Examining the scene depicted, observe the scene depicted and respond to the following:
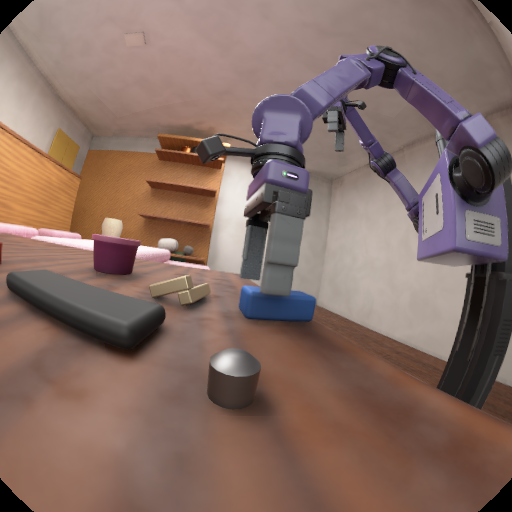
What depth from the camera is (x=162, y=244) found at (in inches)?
101.12

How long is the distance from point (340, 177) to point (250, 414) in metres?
4.421

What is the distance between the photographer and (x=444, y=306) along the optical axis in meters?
1.484

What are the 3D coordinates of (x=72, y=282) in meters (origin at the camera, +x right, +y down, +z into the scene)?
(-0.157, 0.023, 0.124)

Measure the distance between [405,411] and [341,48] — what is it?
7.289ft

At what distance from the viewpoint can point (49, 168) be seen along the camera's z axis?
127.4cm

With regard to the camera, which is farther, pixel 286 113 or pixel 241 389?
pixel 286 113

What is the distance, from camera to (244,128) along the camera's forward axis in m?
2.702

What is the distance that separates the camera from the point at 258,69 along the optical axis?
148.8 centimetres

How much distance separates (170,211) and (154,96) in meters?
1.779

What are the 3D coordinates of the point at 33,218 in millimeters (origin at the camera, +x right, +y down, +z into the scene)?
(-2362, -398, 1206)

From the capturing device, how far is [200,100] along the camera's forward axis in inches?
81.36

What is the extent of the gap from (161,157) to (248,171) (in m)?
1.591

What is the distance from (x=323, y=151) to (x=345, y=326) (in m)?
2.781

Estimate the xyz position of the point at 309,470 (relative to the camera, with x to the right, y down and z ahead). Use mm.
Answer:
(17, 67, 37)

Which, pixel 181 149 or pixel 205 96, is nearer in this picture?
pixel 205 96

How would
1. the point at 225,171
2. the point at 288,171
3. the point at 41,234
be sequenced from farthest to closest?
the point at 225,171 → the point at 41,234 → the point at 288,171

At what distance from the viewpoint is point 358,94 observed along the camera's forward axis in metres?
1.533

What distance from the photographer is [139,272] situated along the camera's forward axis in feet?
1.149

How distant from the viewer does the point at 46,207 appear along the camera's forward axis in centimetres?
139.9

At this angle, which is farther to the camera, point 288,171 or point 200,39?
point 200,39

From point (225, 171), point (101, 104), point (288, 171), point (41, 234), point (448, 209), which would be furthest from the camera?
point (225, 171)

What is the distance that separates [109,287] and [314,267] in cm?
401.7
